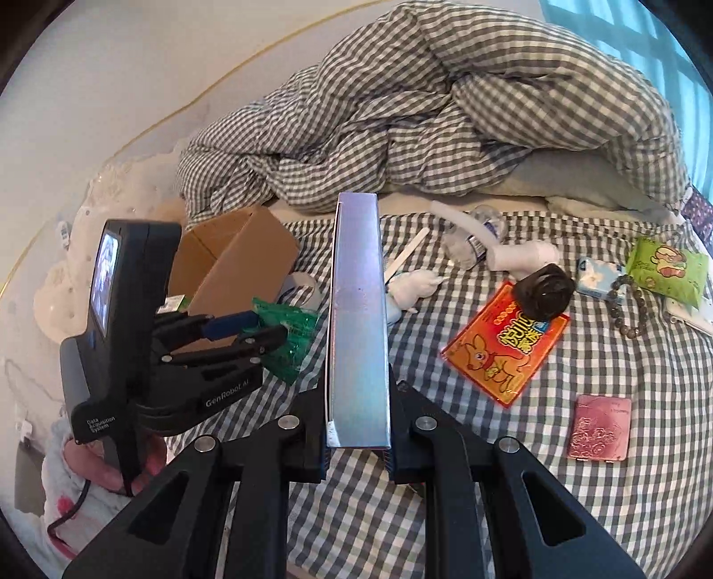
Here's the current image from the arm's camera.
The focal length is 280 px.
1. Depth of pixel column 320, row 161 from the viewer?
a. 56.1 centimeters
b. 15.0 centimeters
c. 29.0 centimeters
a
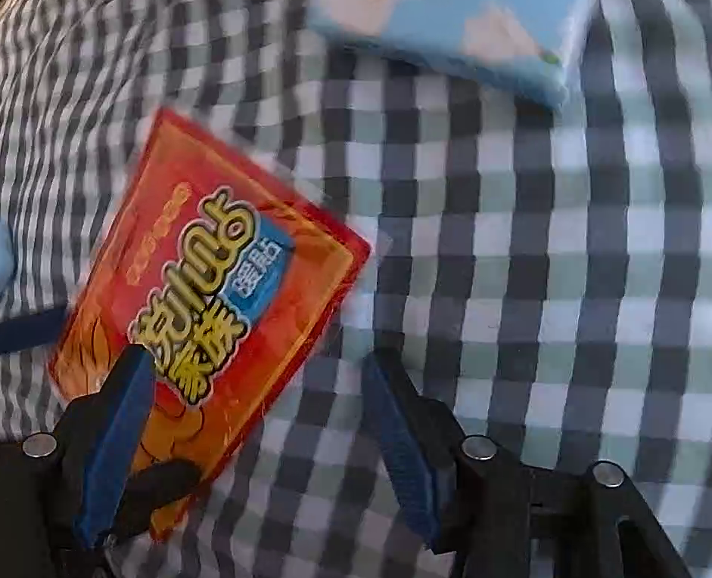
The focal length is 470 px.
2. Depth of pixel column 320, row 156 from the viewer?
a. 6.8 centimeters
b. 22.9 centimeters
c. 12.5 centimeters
c
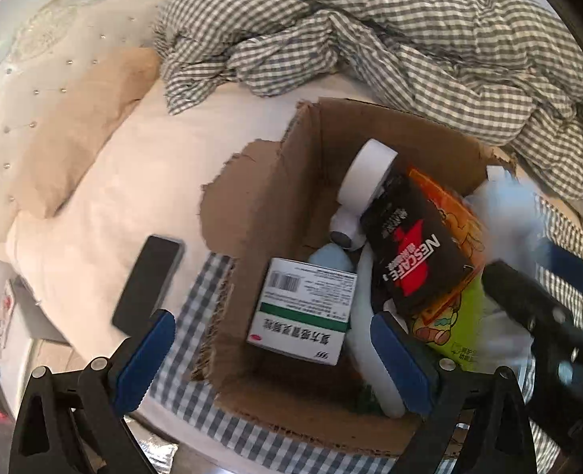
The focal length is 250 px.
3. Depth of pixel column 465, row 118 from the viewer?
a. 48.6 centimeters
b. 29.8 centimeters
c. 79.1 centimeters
b
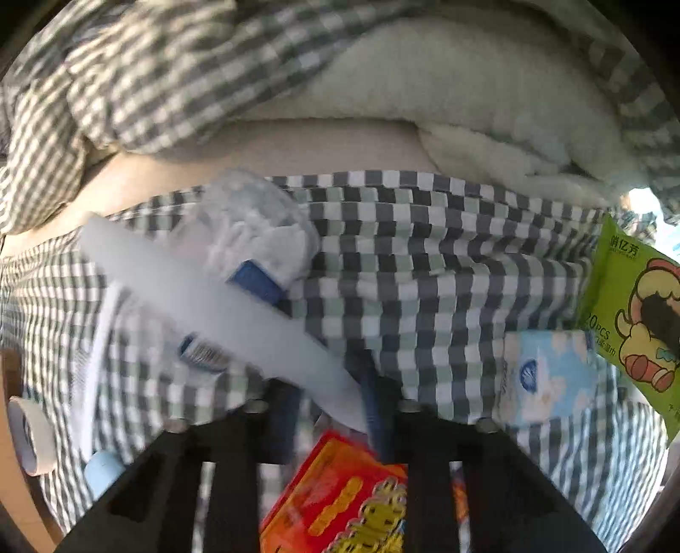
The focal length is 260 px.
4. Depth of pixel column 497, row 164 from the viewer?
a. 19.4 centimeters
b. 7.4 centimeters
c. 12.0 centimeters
c
